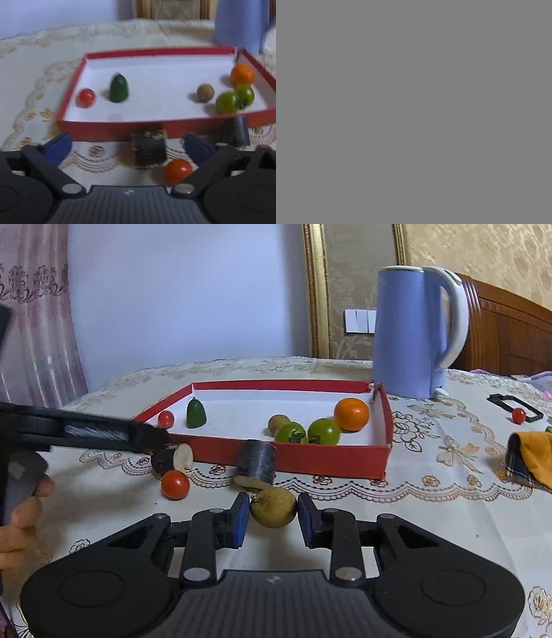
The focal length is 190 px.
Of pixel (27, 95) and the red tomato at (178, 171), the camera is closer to the red tomato at (178, 171).
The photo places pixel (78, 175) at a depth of 18.8 cm.
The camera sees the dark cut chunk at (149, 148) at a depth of 18.2 cm.
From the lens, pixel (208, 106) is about 26.4 cm away.
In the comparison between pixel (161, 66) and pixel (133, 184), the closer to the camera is pixel (133, 184).
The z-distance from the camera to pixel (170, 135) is 21.8 cm.
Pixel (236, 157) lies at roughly 8.1 cm from the camera.
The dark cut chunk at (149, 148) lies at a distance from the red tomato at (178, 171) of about 3.5 cm.
